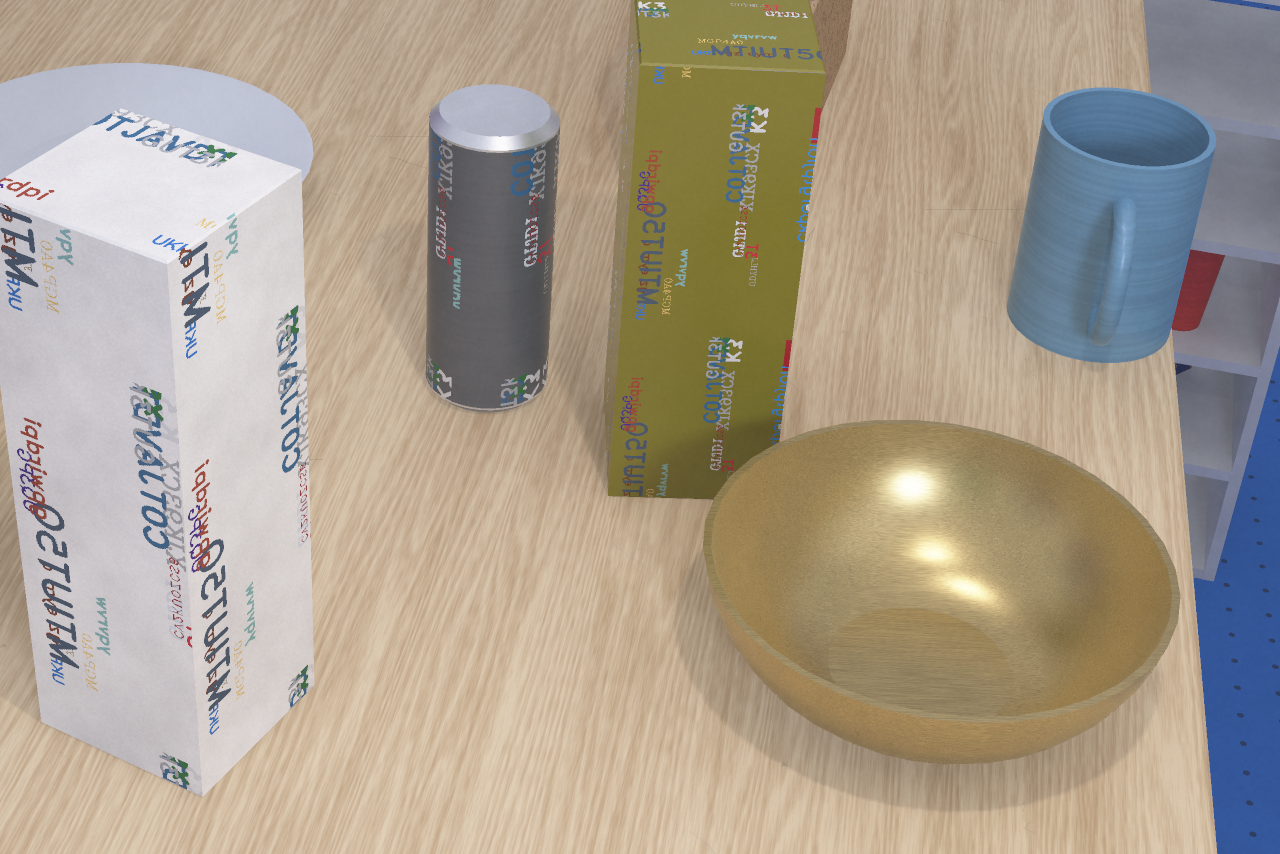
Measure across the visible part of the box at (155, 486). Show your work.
Real span ≈ 22.8 cm
Opposite edges: (147, 117), (163, 778)
Span in pixels = √((163 − 147)² + (778 − 117)²) = 661 px
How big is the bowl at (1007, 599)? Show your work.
Real span ≈ 16.8 cm
Opposite edges: (707, 569), (1178, 616)
Span in pixels = √((1178 − 707)² + (616 − 569)²) = 473 px
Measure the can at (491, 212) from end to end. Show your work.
Real span ≈ 13.9 cm
Opposite edges: (487, 411), (495, 85)
Span in pixels = √((495 − 487)² + (411 − 85)²) = 326 px
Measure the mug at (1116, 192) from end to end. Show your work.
Real span ≈ 12.7 cm
Opposite edges: (1083, 360), (1137, 91)
Span in pixels = √((1137 − 1083)² + (360 − 91)²) = 274 px
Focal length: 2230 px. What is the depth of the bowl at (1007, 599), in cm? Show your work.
Distance = focal length × real span / span in pixels = 2230 × 16.8 / 473 = 79.2 cm
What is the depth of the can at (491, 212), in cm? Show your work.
Distance = focal length × real span / span in pixels = 2230 × 13.9 / 326 = 95.1 cm
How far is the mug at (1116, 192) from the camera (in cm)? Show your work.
Distance = focal length × real span / span in pixels = 2230 × 12.7 / 274 = 103.4 cm
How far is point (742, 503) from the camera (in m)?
0.846
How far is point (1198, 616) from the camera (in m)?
2.325
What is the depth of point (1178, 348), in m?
2.236
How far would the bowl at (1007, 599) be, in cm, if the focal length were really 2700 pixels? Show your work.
Distance = focal length × real span / span in pixels = 2700 × 16.8 / 473 = 95.9 cm
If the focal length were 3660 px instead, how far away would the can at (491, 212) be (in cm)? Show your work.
Distance = focal length × real span / span in pixels = 3660 × 13.9 / 326 = 156.1 cm
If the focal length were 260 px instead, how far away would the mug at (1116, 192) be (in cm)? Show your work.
Distance = focal length × real span / span in pixels = 260 × 12.7 / 274 = 12.1 cm
